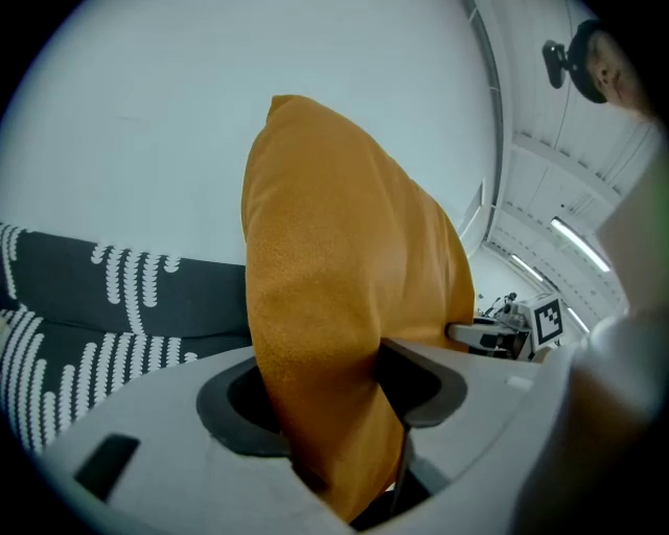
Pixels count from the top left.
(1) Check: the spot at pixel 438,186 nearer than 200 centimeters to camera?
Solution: Yes.
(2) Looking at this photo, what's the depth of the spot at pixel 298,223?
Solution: Depth: 6.6 centimeters.
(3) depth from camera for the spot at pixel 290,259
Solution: Close to 6.3 centimeters.
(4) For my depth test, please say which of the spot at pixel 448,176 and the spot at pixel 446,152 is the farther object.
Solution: The spot at pixel 448,176 is farther.
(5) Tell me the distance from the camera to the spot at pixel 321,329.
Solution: I'd say 6.1 centimeters.
